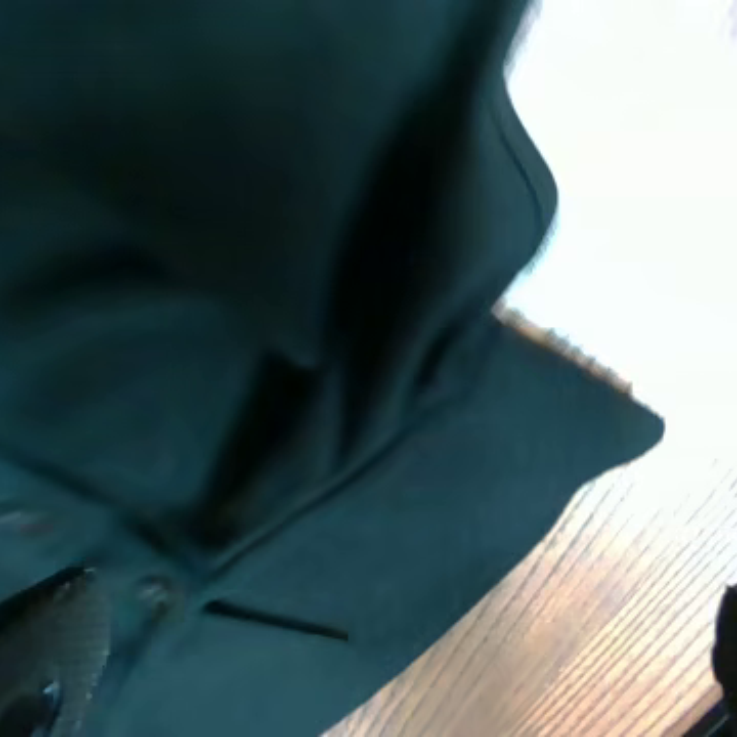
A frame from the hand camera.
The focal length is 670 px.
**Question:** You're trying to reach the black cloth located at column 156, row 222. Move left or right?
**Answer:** To grasp the black cloth, the jaws have to slide left.

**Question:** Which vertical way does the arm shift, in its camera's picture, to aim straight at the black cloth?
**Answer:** To be aimed dead at the black cloth, I should move in my camera view up.

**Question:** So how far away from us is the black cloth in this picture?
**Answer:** In this image, the depth of the black cloth is roughly 13.2 cm.

